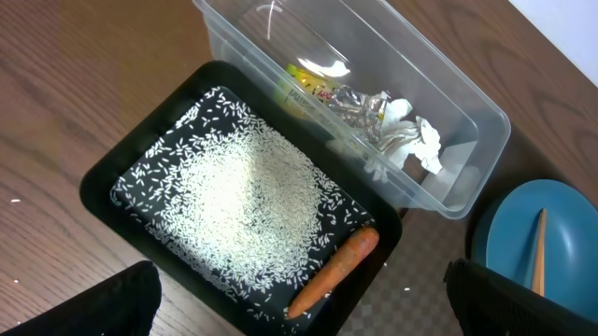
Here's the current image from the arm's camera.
Say how far the tool tip is from the carrot seen at (335, 272). Looks like 23.5 cm.
